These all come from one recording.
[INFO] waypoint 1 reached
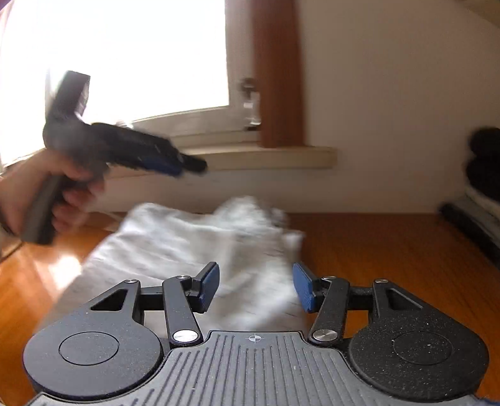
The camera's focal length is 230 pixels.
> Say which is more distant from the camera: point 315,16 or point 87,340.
point 315,16
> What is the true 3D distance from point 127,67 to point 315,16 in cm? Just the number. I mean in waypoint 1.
42.6
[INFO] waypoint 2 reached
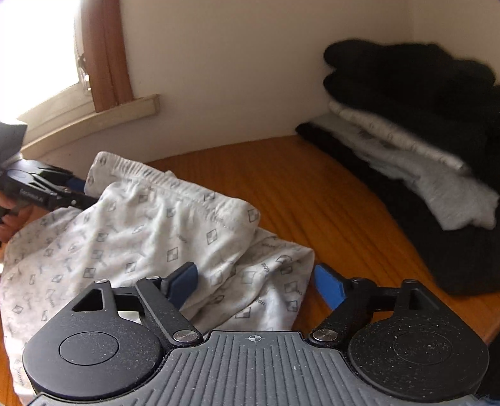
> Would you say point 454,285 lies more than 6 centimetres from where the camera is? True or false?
True
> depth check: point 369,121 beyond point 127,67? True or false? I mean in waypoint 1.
False
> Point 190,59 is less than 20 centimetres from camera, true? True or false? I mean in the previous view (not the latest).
False
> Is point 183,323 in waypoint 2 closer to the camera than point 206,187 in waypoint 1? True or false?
True
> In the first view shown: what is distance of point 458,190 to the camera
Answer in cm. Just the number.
30.9
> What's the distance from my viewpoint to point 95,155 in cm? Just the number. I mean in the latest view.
34.0
